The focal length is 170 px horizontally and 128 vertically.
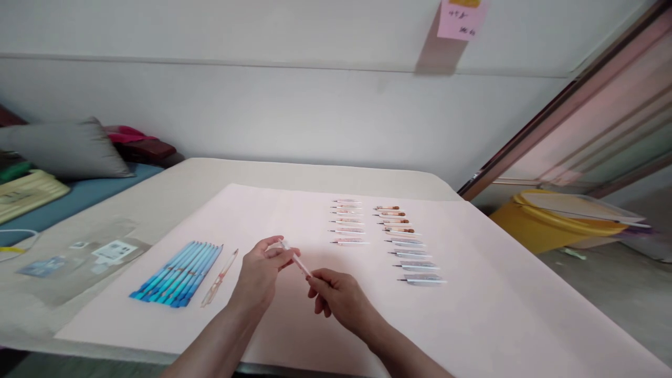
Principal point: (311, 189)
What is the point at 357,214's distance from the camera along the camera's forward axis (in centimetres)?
54.0

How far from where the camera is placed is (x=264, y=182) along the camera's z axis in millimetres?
661

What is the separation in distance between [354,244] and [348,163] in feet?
1.781

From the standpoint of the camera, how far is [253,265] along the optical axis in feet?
0.804

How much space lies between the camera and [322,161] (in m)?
0.840

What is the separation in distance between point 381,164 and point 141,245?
3.148ft

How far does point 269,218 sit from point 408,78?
0.819 metres

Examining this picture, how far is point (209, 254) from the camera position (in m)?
0.401

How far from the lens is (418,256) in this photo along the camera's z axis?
0.419m

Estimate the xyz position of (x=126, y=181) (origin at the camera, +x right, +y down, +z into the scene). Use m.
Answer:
(-0.744, -0.044, 0.669)

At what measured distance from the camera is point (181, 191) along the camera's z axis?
0.603 metres

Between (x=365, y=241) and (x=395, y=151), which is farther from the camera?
(x=395, y=151)

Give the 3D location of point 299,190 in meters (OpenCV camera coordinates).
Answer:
(-0.047, 0.002, 0.640)

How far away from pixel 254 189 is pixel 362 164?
54.7 centimetres

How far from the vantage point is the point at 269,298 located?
23.6 centimetres

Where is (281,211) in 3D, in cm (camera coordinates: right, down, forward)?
(-9.8, 9.7, 54.4)

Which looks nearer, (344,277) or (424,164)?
(344,277)

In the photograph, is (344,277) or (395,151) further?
(395,151)

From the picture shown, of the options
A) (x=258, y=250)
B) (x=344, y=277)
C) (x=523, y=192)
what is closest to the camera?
(x=344, y=277)

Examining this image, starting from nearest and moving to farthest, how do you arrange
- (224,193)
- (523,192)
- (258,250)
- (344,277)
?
(344,277)
(258,250)
(224,193)
(523,192)

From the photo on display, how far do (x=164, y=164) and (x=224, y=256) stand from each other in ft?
2.488

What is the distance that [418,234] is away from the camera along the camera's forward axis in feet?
1.576

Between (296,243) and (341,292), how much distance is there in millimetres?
219
